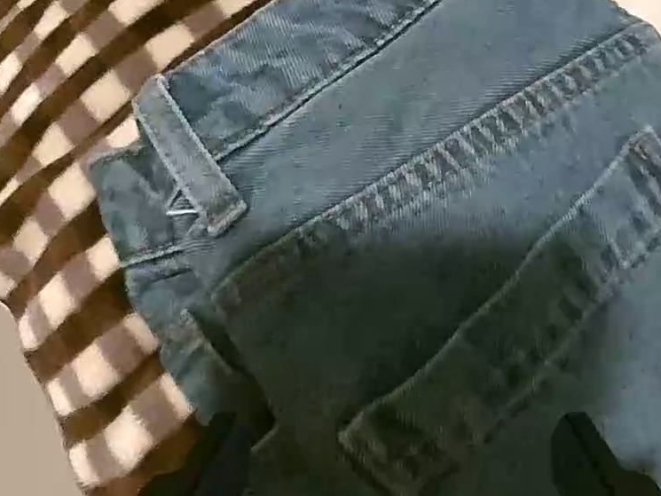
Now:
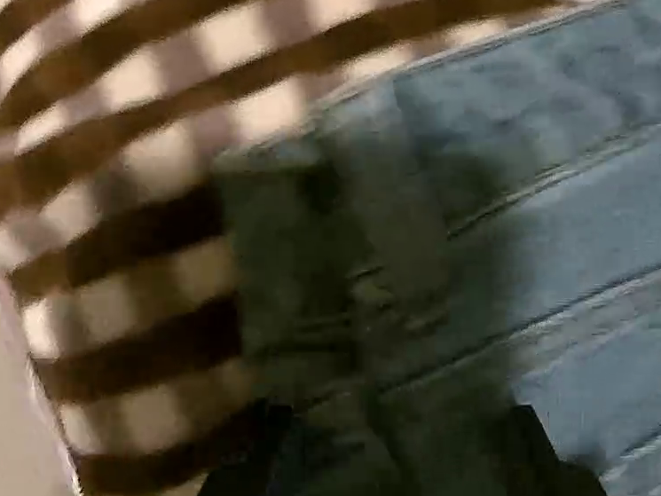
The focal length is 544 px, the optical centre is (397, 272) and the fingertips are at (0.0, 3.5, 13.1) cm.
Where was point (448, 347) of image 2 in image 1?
[247, 245]
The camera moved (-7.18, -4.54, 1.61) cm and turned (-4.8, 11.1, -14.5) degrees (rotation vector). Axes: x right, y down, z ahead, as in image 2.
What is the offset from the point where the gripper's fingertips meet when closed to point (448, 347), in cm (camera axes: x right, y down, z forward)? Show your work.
Same point in image 1: (247, 245)
Lens distortion: small
Without the rotation = (247, 245) rotated by (4.8, -11.1, 14.5) degrees = (143, 141)
Disparity in x = 143 - 448 = -305 px
Pixels from centre = 143 - 397 = -254 px
Depth = (focal length * move right - pixels from centre * move ahead) / disparity = (544 * (-7.18) - (-254) * 1.61) / (-305) = (-3905.92 - (-408.94)) / (-305) = -3496.98 / (-305) = 11.5 cm
Right of the camera = (x - centre x) * depth / focal length = (448 - 397) * 11.5 / 544 = 1.1 cm
Down from the camera = (y - centre y) * depth / focal length = (347 - 272) * 11.5 / 544 = 1.6 cm
Offset = (right, down, depth) - fingertips = (1.1, 1.6, 11.5) - (0.0, 3.5, 13.1) = (1.1, -1.9, -1.6) cm
Between the fingers? no
